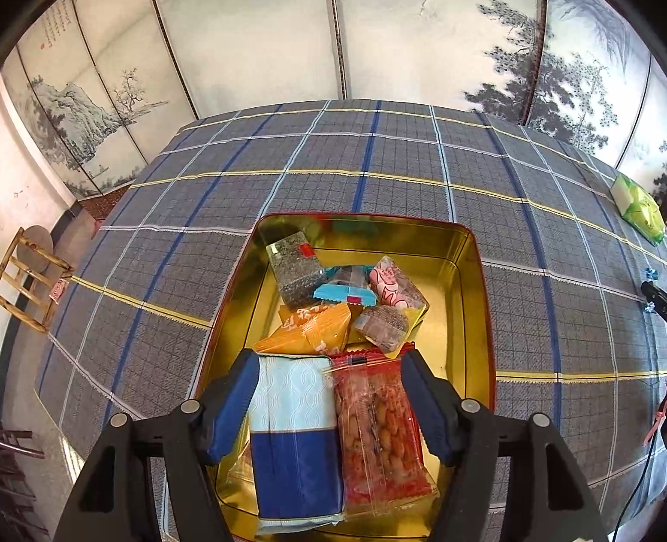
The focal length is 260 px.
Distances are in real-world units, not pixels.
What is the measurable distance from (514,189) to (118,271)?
543mm

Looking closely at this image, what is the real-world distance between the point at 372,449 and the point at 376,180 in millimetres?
275

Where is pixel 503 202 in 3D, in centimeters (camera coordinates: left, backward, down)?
(-20.8, -26.8, -8.6)

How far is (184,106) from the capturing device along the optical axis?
658 millimetres

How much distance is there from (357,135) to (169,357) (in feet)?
1.258

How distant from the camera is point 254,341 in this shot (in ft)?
0.661

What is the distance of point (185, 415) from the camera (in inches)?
2.50

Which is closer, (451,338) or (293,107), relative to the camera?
(451,338)

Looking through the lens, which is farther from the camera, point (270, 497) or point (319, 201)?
point (319, 201)

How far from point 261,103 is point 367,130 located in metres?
0.466

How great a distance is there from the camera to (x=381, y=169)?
312mm

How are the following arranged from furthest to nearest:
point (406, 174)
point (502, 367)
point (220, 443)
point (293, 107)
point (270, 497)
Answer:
point (293, 107) → point (406, 174) → point (502, 367) → point (270, 497) → point (220, 443)

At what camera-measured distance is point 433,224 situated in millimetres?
193

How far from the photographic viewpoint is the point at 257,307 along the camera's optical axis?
218mm

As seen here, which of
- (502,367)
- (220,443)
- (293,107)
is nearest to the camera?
(220,443)

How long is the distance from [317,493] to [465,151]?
1.422 ft

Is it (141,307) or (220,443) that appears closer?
(220,443)

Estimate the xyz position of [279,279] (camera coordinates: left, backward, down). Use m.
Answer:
(0.040, -0.191, 0.006)

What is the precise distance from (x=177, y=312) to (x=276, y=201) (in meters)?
0.166

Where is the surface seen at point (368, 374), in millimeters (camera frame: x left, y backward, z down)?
(-21, -149, 62)

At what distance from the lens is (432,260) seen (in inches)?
9.02

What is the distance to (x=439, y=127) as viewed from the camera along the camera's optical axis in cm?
37.9

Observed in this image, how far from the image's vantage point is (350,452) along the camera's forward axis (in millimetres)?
126
